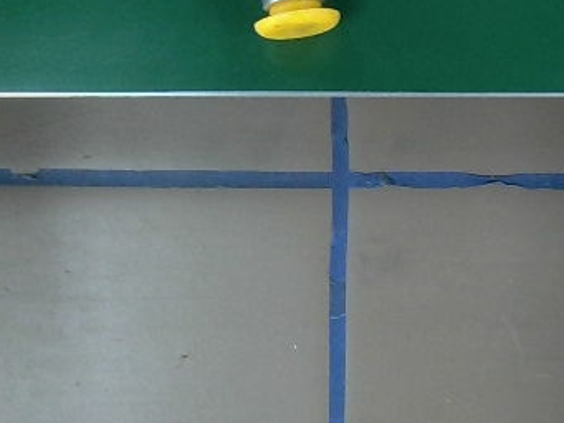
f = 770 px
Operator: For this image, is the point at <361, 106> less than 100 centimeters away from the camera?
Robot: yes
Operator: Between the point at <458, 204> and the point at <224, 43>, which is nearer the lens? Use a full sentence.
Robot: Out of the point at <224, 43> and the point at <458, 204>, closest to the camera is the point at <224, 43>.
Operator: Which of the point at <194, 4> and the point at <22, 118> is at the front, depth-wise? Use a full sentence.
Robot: Of the point at <22, 118> and the point at <194, 4>, the one nearer the lens is the point at <194, 4>.
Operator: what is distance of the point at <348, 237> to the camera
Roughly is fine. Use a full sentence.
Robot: The distance from the camera to the point at <348, 237> comes out to 46 centimeters.
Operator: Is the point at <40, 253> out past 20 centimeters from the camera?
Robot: yes
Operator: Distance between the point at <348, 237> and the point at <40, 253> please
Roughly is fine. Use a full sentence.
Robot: The point at <348, 237> and the point at <40, 253> are 18 centimeters apart.
